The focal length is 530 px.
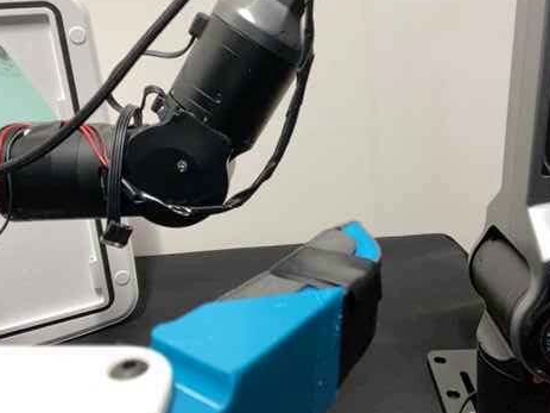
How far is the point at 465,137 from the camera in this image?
2.402 feet

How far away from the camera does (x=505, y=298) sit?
30.4cm

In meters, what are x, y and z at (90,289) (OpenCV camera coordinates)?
(-0.204, 0.092, 0.597)

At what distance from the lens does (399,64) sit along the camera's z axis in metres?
0.698

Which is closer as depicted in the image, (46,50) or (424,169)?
(46,50)

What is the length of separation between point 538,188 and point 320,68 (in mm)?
458

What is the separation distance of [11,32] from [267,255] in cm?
41.7

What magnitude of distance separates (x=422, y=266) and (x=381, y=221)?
10.8 cm

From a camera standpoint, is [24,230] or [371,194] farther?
[371,194]

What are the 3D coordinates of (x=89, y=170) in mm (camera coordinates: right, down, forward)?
(-98, -19, 282)

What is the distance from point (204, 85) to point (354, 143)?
1.591 ft

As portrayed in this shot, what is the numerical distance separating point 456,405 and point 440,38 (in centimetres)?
46.5

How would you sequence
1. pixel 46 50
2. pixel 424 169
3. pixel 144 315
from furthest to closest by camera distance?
pixel 424 169 > pixel 144 315 > pixel 46 50

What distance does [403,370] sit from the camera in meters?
0.482

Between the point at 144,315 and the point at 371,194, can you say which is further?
the point at 371,194

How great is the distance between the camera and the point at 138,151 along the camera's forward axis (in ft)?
0.898

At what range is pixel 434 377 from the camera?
1.499ft

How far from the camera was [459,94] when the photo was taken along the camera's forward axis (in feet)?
2.341

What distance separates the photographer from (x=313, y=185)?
2.453ft

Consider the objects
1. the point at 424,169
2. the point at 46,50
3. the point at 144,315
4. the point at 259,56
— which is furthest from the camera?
the point at 424,169

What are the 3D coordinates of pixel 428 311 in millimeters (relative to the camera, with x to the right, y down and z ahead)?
(163, 111, 572)

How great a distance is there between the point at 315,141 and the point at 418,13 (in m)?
0.210

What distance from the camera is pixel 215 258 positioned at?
0.763 meters
